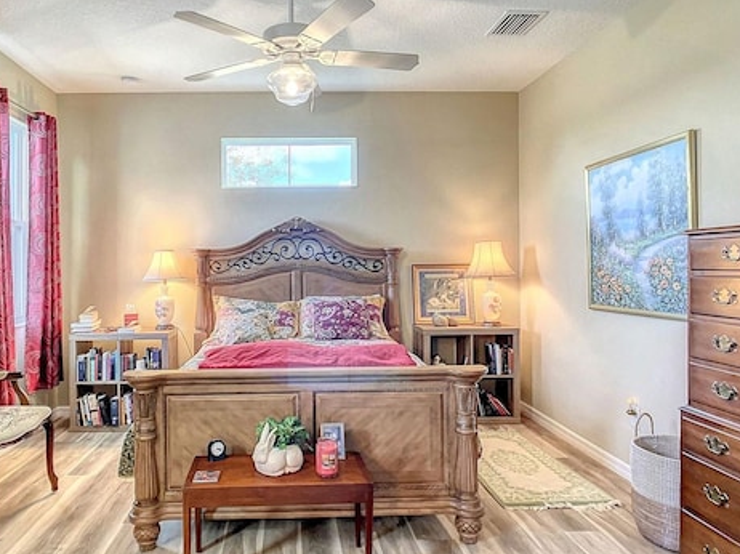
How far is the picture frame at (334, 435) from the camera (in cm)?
239.1
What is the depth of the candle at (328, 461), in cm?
214.1
